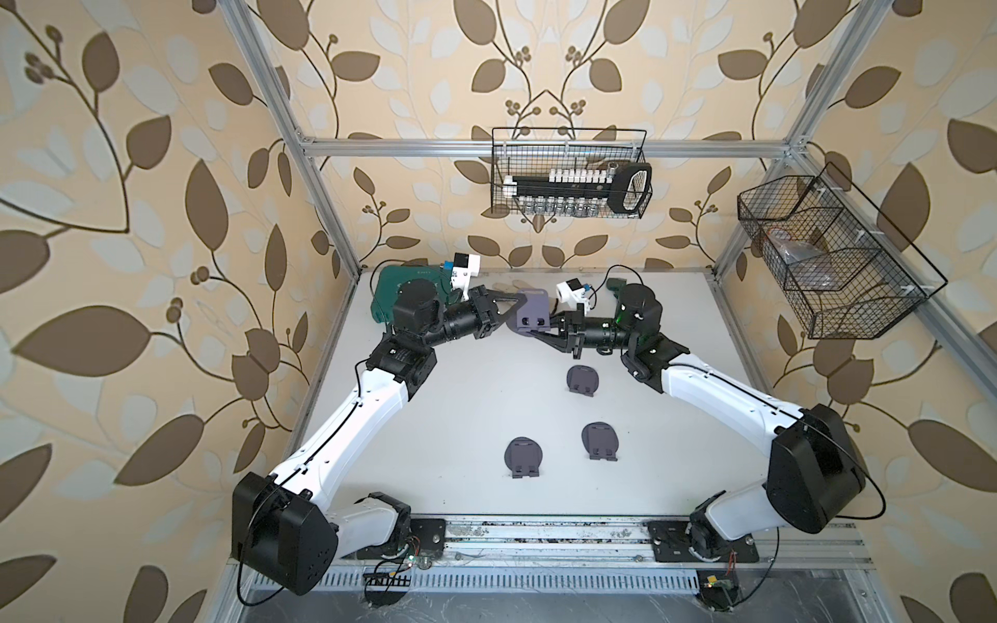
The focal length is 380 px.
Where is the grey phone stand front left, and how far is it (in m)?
(523, 456), 0.855 m
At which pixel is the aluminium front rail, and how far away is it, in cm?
(465, 543), 77.1 cm
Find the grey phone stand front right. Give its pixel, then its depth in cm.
(599, 439), 88.0 cm
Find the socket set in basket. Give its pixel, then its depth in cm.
(623, 187), 84.0 cm
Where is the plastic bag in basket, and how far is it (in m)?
(810, 267), 0.713 m
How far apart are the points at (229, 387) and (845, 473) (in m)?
0.99
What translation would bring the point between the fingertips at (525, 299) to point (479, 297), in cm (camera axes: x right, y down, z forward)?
-7.6, -0.2, -6.9
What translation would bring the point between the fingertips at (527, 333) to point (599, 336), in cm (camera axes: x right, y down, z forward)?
12.4, 0.3, -3.8
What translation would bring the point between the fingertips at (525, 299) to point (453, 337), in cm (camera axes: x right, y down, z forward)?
-11.9, 6.4, -5.7
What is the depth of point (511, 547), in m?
0.75
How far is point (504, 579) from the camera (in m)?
0.72
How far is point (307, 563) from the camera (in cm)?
40.8
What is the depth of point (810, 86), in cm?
83.8
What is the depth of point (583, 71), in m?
0.81
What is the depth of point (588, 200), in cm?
88.5
